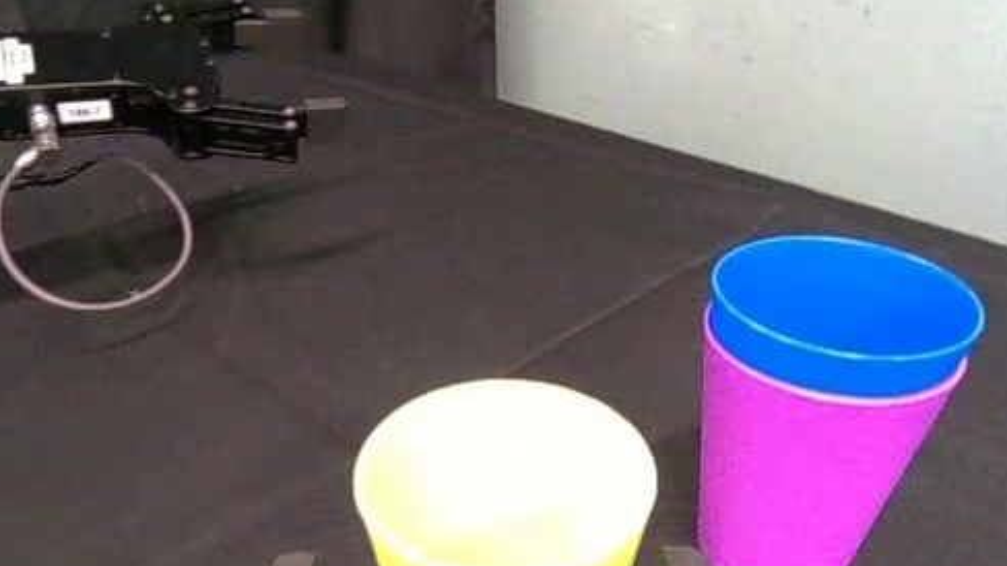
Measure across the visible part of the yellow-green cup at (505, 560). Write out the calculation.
Real size ≈ 5.0 cm
Endpoints: (378, 560), (632, 560)
Size in pixels = 632 - 378 = 254 px
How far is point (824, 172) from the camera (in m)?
0.746
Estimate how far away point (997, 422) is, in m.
0.304
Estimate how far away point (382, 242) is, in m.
0.453
